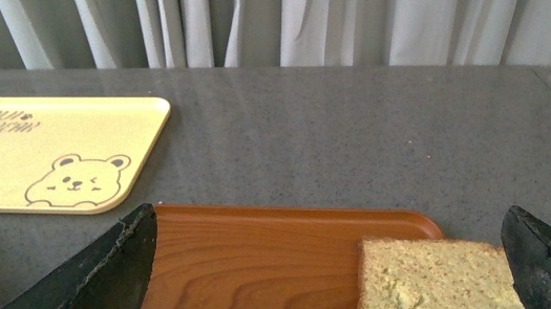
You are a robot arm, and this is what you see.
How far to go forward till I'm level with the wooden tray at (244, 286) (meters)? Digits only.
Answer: 0.160
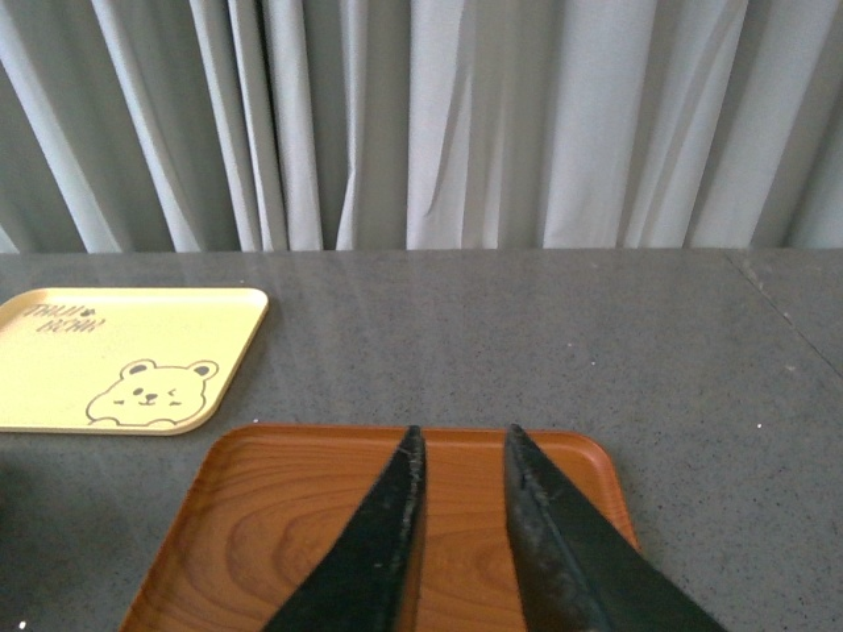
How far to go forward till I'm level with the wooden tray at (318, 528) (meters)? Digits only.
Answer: 0.159
